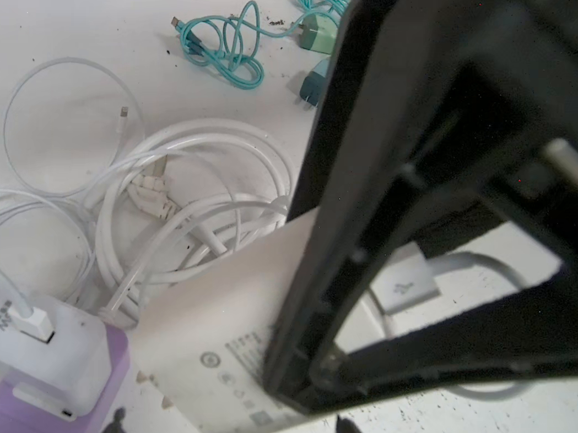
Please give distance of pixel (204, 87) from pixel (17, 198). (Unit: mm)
214 mm

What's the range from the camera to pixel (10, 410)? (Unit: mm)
153 mm

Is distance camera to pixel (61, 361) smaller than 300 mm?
yes

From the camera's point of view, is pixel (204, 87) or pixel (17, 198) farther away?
pixel (204, 87)

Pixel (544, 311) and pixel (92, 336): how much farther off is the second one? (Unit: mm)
68 mm

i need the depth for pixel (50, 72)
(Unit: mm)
327 mm

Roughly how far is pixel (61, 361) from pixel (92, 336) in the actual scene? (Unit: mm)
14 mm

